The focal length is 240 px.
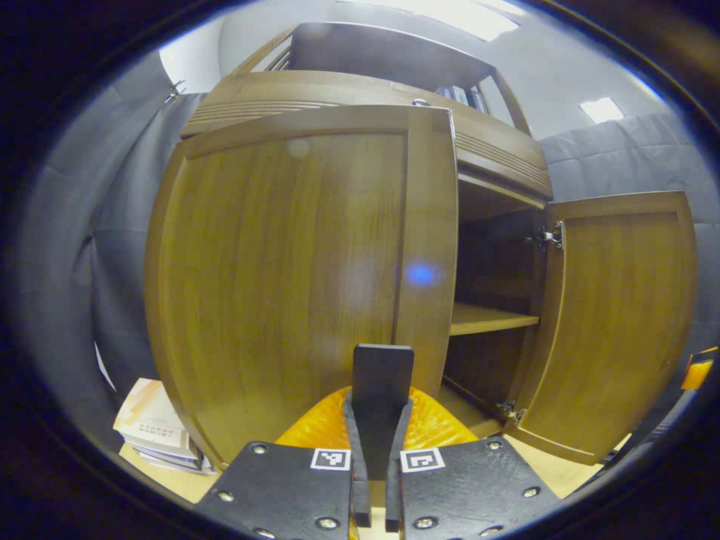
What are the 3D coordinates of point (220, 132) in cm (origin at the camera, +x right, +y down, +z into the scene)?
(-13.9, -15.2, 16.7)

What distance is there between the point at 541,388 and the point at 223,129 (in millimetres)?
632

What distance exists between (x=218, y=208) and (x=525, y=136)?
0.52 metres

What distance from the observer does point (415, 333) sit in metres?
0.15

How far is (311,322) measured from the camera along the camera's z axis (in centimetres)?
15.7

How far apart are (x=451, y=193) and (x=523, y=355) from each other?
41.6 centimetres

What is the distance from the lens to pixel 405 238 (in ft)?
0.49

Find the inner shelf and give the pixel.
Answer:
[490,318]

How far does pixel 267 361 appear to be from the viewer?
15.9cm

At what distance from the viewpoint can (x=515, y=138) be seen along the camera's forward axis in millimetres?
300

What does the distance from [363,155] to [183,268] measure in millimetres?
183

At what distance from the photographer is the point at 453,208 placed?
0.472 feet

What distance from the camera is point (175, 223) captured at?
17.3 centimetres

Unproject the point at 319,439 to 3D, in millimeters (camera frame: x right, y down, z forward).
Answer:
(-18, 78, 74)

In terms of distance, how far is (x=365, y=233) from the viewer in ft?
0.50

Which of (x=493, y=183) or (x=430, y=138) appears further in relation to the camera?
(x=493, y=183)
